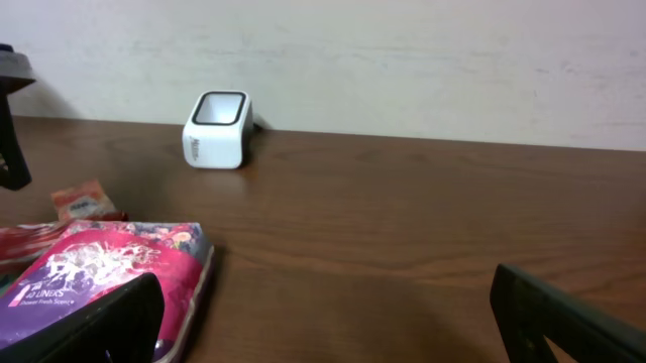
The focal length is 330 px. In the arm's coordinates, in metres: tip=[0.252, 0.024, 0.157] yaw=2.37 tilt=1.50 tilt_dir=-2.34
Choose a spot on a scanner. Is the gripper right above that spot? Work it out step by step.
Scanner: at (214, 129)
Where the gripper would land: below the picture
Gap right in the picture ≈ -0.155 m
Gap up in the picture ≈ 0.378 m
Picture right, in the arm's axes = (cos(yaw), sin(yaw)) = (cos(2.37), sin(2.37)) = (-0.717, 0.697)
Picture up, in the arm's axes = (-sin(yaw), cos(yaw)) = (-0.697, -0.717)
Move = gap right · picture right + gap up · picture up = -0.155 · (-0.717, 0.697) + 0.378 · (-0.697, -0.717) = (-0.152, -0.379) m
Goal = tip + move = (0.252, 0.024) + (-0.152, -0.379) = (0.100, -0.355) m
Length of the move = √((-0.152)² + (-0.379)²) = 0.408 m
Lined up (within 0.02 m)? 0.408 ≥ 0.02, so no
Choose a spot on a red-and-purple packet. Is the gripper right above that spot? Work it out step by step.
Red-and-purple packet: at (102, 264)
Where the gripper would land: below the picture
Gap right in the picture ≈ -0.162 m
Gap up in the picture ≈ 0.113 m
Picture right, in the arm's axes = (cos(yaw), sin(yaw)) = (cos(2.37), sin(2.37)) = (-0.717, 0.697)
Picture up, in the arm's axes = (-sin(yaw), cos(yaw)) = (-0.697, -0.717)
Move = gap right · picture right + gap up · picture up = -0.162 · (-0.717, 0.697) + 0.113 · (-0.697, -0.717) = (0.037, -0.194) m
Goal = tip + move = (0.252, 0.024) + (0.037, -0.194) = (0.289, -0.170) m
Length of the move = √(0.037² + (-0.194)²) = 0.197 m
Lined up (within 0.02 m)? 0.197 ≥ 0.02, so no
